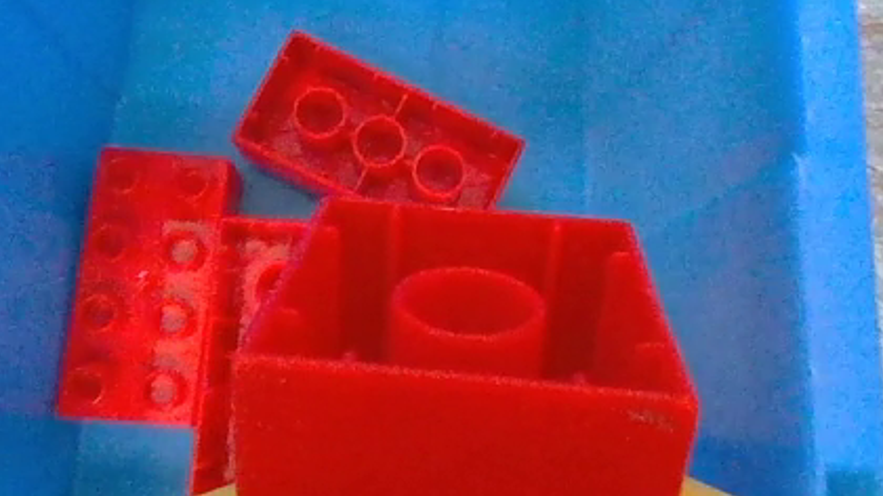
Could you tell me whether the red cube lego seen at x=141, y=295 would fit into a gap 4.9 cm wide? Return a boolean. true
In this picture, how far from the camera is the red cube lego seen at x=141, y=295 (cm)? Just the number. 19.1
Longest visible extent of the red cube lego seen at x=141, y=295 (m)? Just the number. 0.062
